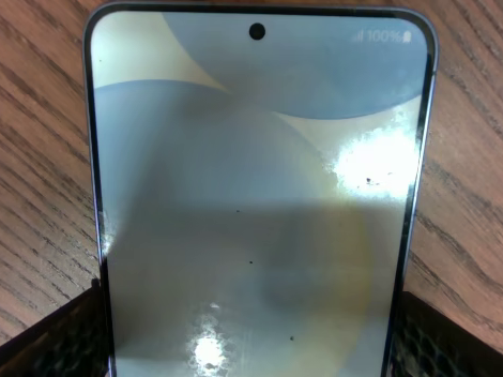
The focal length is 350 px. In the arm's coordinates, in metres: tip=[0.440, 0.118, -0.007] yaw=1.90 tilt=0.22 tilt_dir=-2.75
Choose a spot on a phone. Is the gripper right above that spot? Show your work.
Phone: at (259, 102)
Going straight down, the gripper lands at: (251, 308)
Offset right in the picture ≈ 0.002 m
Offset up in the picture ≈ 0.055 m
Picture right, in the arm's axes = (cos(yaw), sin(yaw)) = (cos(1.90), sin(1.90)) = (-0.323, 0.946)
Picture up, in the arm's axes = (-sin(yaw), cos(yaw)) = (-0.946, -0.323)
Move = offset right × picture right + offset up × picture up = 0.002 × (-0.323, 0.946) + 0.055 × (-0.946, -0.323) = (-0.053, -0.016) m
Goal = tip + move = (0.440, 0.118) + (-0.053, -0.016) = (0.387, 0.102) m
Distance to move = √((-0.053)² + (-0.016)²) = 0.055 m
Lined up (within 0.02 m)? 0.055 ≥ 0.02, so no
